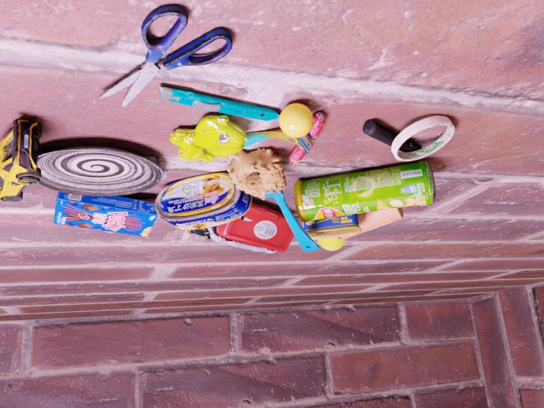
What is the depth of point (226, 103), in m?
0.586
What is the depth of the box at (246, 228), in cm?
99.9
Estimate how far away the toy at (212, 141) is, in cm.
65.0
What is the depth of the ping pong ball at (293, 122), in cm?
60.9
